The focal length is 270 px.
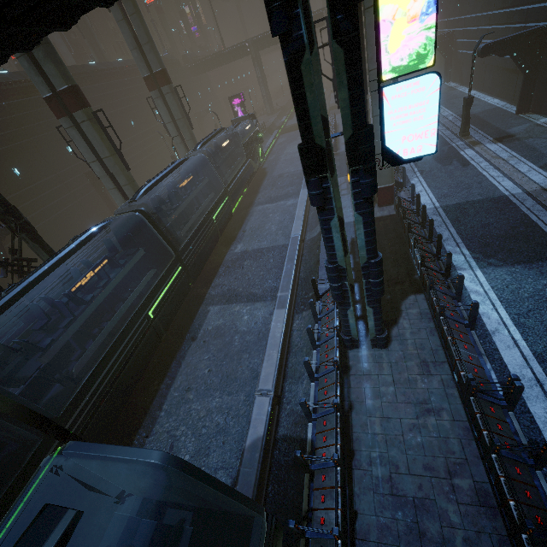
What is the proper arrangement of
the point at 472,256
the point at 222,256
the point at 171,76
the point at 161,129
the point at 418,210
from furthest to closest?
the point at 171,76, the point at 161,129, the point at 222,256, the point at 418,210, the point at 472,256

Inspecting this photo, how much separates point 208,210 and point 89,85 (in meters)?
28.0

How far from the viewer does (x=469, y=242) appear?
37.6 ft

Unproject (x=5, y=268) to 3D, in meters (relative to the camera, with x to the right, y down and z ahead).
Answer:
(-11.27, -0.20, 11.50)

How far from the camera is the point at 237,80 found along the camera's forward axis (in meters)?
75.6

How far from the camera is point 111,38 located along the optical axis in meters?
47.7

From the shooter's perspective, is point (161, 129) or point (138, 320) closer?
point (138, 320)

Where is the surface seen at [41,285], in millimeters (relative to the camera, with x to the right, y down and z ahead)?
(-8564, 426, 10094)

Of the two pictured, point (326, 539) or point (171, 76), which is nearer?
point (326, 539)

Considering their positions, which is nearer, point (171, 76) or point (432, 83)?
point (432, 83)

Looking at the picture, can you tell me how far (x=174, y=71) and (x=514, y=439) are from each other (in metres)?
60.4

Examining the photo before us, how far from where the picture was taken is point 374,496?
620 cm

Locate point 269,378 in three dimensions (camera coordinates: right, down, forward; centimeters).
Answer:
(-14, 372, 971)

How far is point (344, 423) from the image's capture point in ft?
24.7

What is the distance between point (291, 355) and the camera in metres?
11.0

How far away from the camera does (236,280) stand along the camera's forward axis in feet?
53.1

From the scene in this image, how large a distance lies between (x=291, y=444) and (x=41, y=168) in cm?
3132

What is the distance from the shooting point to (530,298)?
8.75 m

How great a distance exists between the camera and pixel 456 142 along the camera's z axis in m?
19.4

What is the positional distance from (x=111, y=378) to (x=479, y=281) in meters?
13.6

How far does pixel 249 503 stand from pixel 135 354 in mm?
8190

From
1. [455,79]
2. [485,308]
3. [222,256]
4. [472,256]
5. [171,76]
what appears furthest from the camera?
[171,76]

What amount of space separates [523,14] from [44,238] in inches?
1626
